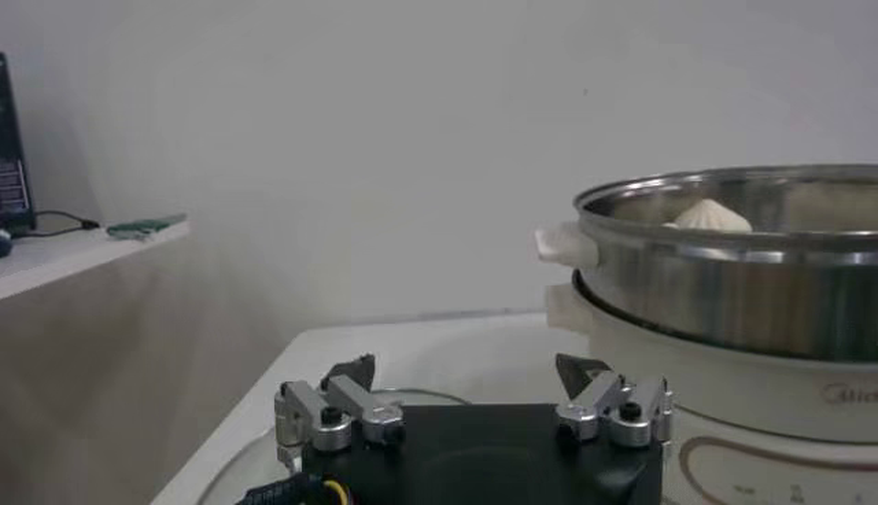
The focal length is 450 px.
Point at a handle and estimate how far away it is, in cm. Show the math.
Location: (565, 246)
Opposite edges: (537, 245), (596, 245)
Span in pixels = 596 - 537 = 59 px
True span ≈ 4.5 cm
Depth = focal length · true span / span in pixels = 450 · 4.5 / 59 = 34.3 cm
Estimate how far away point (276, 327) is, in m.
0.767
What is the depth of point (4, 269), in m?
0.422
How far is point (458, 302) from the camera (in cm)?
72.7
